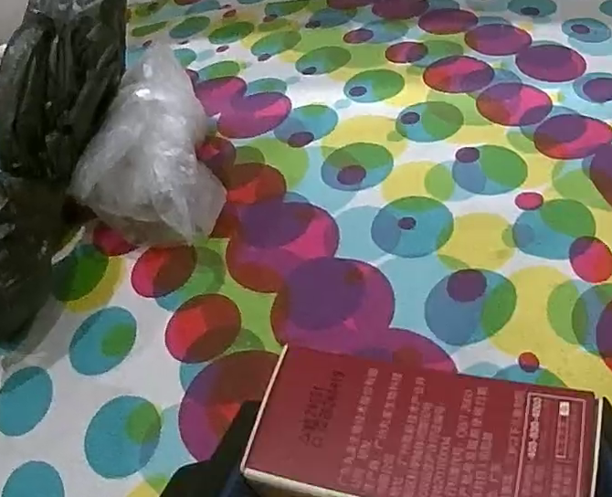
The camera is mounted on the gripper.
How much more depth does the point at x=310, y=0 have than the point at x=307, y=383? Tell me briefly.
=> About 18.4 cm.
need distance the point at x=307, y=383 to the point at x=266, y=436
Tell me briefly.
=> Looks like 1.3 cm.
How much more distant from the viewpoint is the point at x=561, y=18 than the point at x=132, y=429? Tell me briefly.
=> 9.0 cm, approximately.
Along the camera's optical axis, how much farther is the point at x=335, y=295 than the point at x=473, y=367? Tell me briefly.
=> 2.5 cm.
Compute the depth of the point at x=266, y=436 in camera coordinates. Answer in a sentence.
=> The depth is 10.0 cm.
